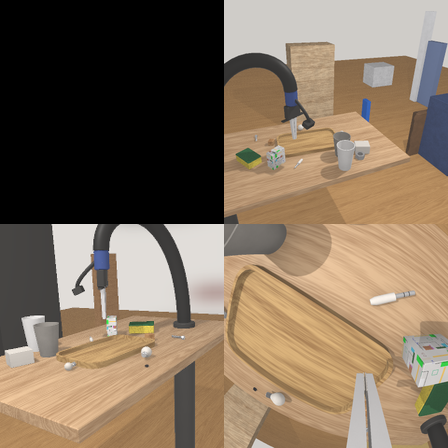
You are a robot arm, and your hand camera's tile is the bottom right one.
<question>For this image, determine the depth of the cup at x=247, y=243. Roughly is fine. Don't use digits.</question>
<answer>Nine centimetres</answer>
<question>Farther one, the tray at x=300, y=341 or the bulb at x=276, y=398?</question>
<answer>The bulb</answer>
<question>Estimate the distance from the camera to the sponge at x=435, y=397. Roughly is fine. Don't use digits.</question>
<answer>Eighteen centimetres</answer>
